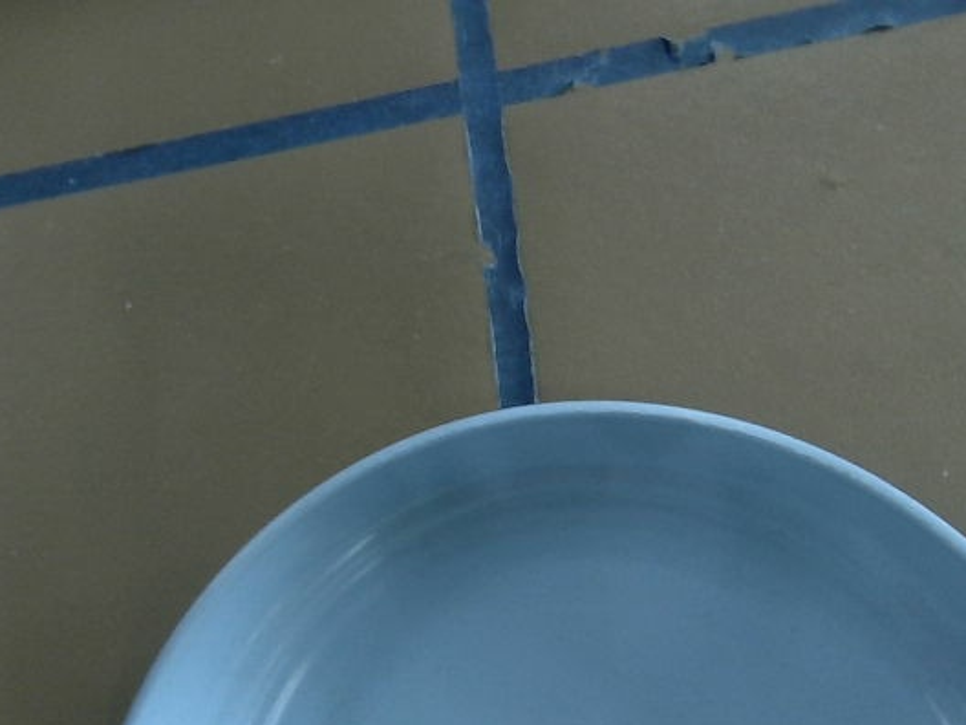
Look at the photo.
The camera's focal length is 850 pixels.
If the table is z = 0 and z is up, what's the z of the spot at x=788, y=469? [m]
0.023 m
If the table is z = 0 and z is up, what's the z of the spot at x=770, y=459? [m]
0.023 m
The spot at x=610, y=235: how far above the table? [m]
0.000 m
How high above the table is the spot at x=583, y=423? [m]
0.025 m
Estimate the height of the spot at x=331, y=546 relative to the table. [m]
0.019 m
